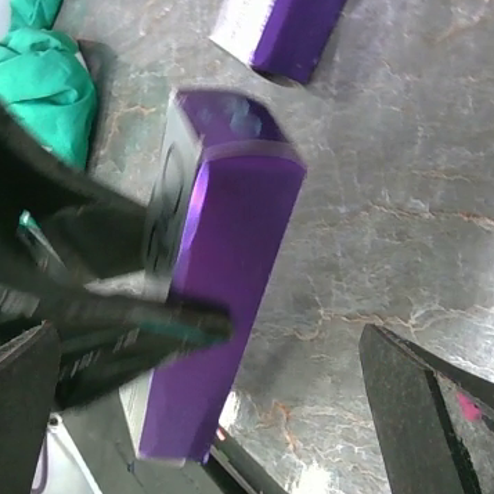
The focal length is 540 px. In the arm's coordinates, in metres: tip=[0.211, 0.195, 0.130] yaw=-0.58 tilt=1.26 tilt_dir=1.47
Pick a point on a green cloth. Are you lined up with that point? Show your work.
Green cloth: pixel (35, 71)
Spot straight below the gripper: (451, 336)
Error right in the image ≈ -0.342 m
Error up in the image ≈ 0.237 m
Image right, in the arm's axes = (cos(yaw), sin(yaw)) = (cos(-0.58), sin(-0.58)) = (0.836, -0.548)
Image up, in the arm's axes = (-sin(yaw), cos(yaw)) = (0.548, 0.836)
Move = error right × image right + error up × image up = -0.342 × (0.836, -0.548) + 0.237 × (0.548, 0.836) = (-0.156, 0.386) m
Target = tip + move = (0.211, 0.195) + (-0.156, 0.386) = (0.055, 0.581) m
Distance to move = √((-0.156)² + 0.386²) = 0.416 m
Lined up (within 0.02 m)? 0.416 ≥ 0.02, so no
